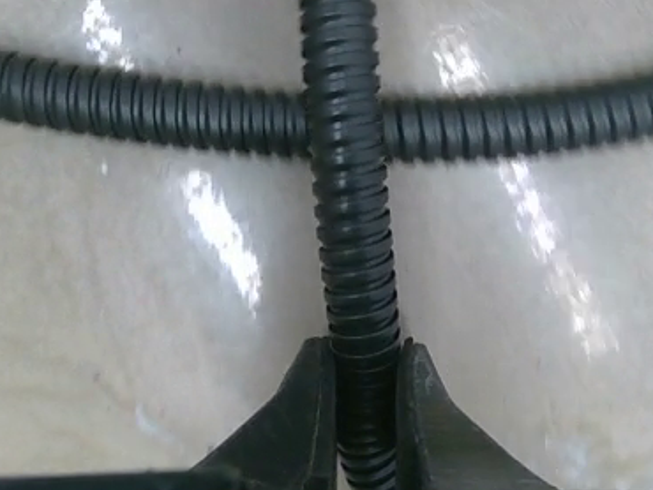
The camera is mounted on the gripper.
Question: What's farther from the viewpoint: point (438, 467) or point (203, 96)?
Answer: Of the two, point (438, 467) and point (203, 96), the farther is point (203, 96).

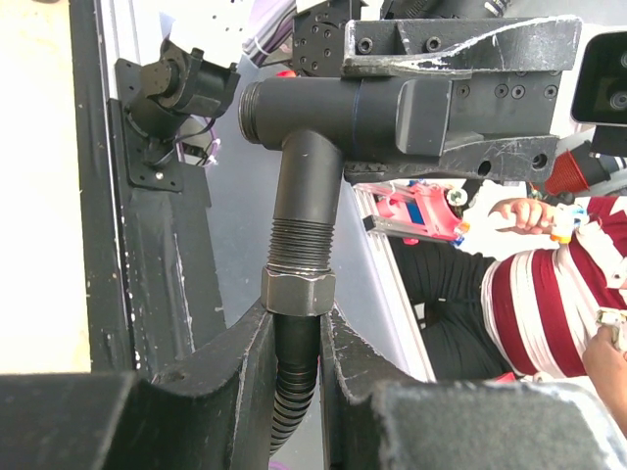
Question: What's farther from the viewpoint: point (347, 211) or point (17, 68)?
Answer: Of the two, point (347, 211) and point (17, 68), the farther is point (347, 211).

